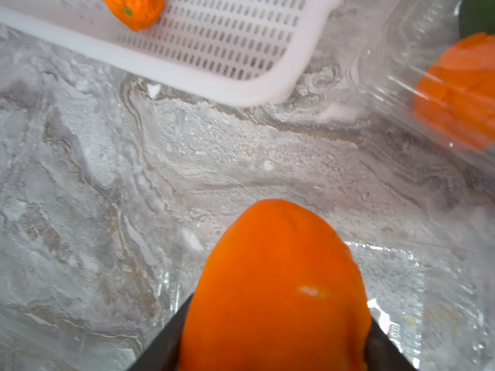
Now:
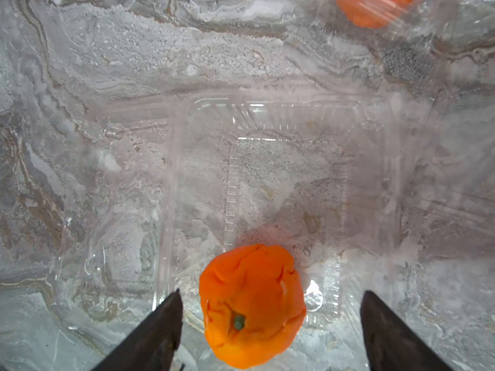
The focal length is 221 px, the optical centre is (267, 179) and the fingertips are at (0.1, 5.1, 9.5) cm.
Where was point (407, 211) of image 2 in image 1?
[493, 331]
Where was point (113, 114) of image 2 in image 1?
[197, 199]
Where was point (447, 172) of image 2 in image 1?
out of view
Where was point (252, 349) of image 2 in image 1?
out of view
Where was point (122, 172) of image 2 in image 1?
[204, 252]
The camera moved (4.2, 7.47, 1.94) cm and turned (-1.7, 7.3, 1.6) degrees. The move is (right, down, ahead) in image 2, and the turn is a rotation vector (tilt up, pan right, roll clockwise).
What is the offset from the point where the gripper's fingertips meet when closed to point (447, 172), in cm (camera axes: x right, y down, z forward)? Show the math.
Same point in image 1: out of view, so can't triangulate
Depth ≈ 16.5 cm
Right of the camera = (x - centre x) × depth / focal length = (447 - 267) × 16.5 / 221 = 13.4 cm
Down from the camera = (y - centre y) × depth / focal length = (172 - 179) × 16.5 / 221 = -0.5 cm
From the fingertips = (right, down, depth) - fingertips = (13.4, -0.5, 16.5) - (0.1, 5.1, 9.5) = (13.3, -5.6, 7.0) cm
Would closing now pinch that exact spot? no
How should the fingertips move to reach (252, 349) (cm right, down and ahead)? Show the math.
Same point in image 1: out of view, so can't triangulate
Depth ≈ 11.8 cm
Right of the camera ≈ -0.8 cm
Down from the camera ≈ 8.5 cm
From the fingertips = (right, down, depth) - fingertips = (-0.8, 8.5, 11.8) - (0.1, 5.1, 9.5) = (-0.9, 3.4, 2.3) cm
Would closing now pinch that exact spot? no
